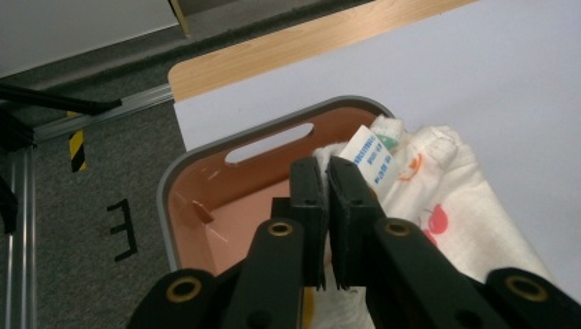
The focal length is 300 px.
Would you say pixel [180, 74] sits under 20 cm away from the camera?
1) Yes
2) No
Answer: 2
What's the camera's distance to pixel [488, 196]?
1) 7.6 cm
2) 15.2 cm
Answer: 2
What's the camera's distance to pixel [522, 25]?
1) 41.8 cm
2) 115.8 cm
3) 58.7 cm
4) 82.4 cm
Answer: 1
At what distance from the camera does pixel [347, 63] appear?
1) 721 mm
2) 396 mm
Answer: 2
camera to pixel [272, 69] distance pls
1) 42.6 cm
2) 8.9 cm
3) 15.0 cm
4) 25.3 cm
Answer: 1
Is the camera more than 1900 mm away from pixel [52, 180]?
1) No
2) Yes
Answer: 1
